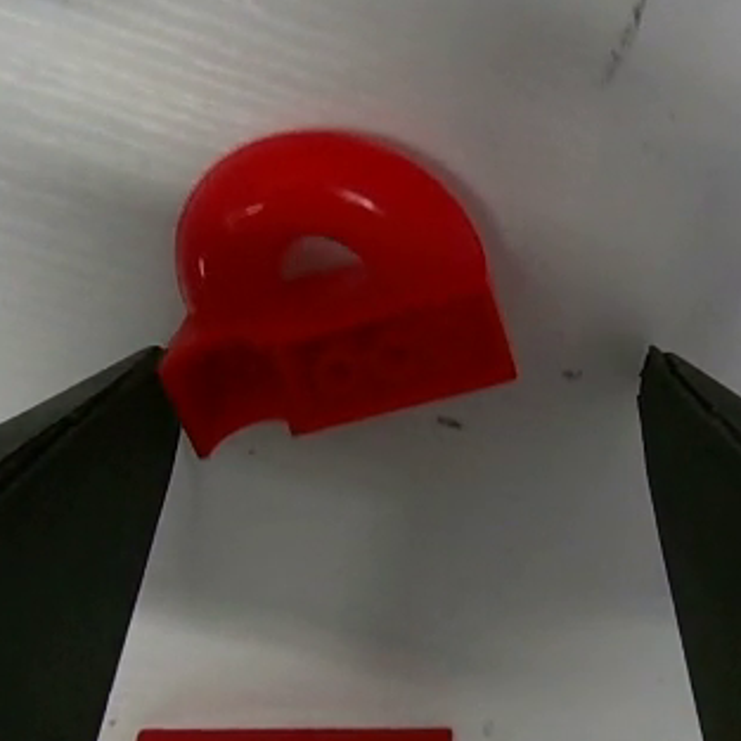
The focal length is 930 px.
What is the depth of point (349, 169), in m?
0.129
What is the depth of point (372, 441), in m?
0.158
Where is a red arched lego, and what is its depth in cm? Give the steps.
Pixel: (313, 351)
Opposite edges: (189, 311), (477, 236)
Size in the image = √((477 - 189)² + (311 - 236)²) = 298 px
Actual size ≈ 4.4 cm
Depth = focal length · actual size / size in the image = 930 · 4.4 / 298 = 13.7 cm
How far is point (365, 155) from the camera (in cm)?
13.0
